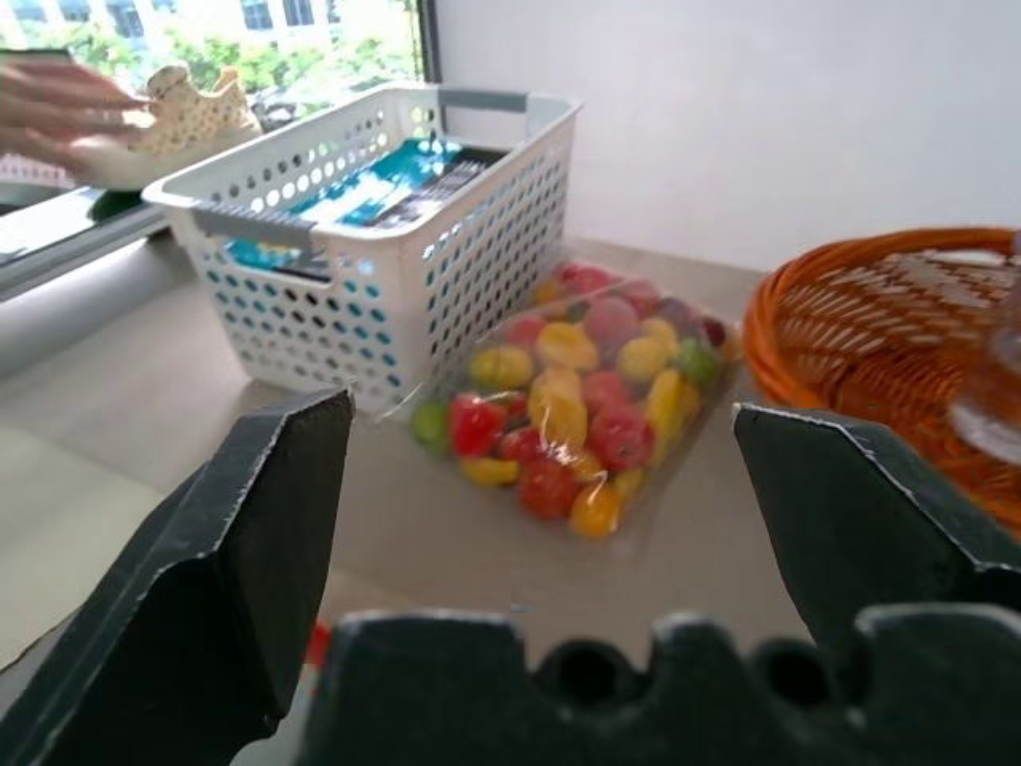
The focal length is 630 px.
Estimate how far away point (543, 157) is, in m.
0.398
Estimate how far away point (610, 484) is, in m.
0.284
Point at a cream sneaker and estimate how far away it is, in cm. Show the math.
Position in the image: (197, 126)
Opposite edges: (83, 159), (242, 87)
Span in pixels = √((242 - 83)² + (159 - 87)²) = 175 px
Real span ≈ 14.9 cm
Depth = focal length · real span / span in pixels = 630 · 14.9 / 175 = 53.6 cm
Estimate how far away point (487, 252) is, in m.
0.367
